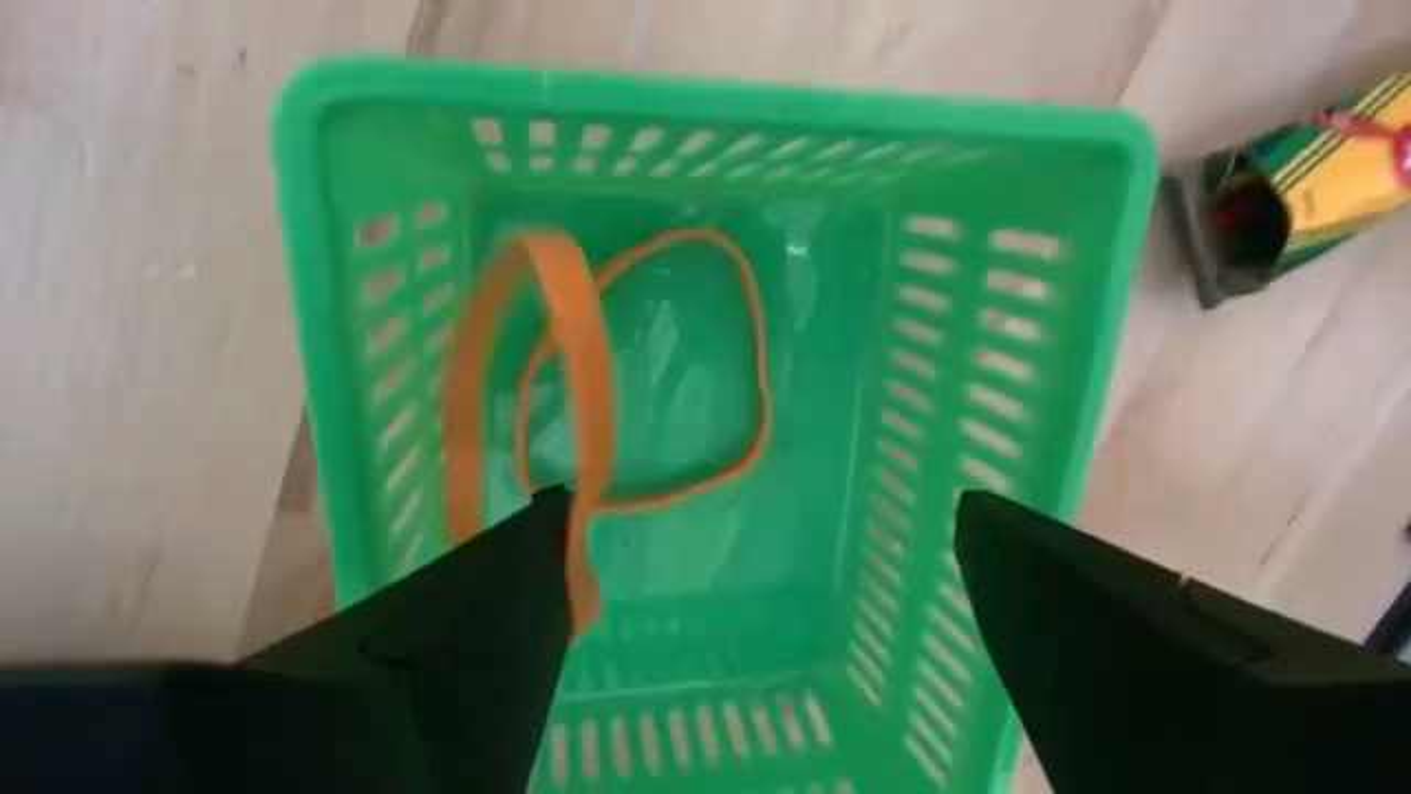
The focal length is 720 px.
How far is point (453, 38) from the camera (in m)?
0.121
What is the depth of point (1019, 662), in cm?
8.9
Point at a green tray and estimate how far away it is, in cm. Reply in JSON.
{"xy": [706, 122], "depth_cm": 8.6}
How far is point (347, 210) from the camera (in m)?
0.079
